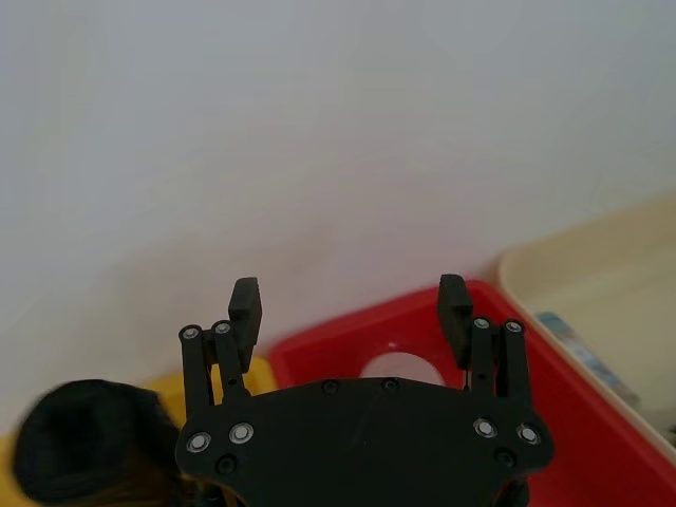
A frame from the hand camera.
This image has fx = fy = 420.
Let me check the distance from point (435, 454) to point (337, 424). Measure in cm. roughly 3.0 centimeters
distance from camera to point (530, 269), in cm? roughly 38.3 centimeters
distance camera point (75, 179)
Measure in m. roughly 0.184 meters
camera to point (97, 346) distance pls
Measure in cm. roughly 22.7 centimeters
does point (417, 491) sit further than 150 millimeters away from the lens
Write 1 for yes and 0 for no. 0
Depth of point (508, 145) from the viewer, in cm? roughly 30.2 centimeters
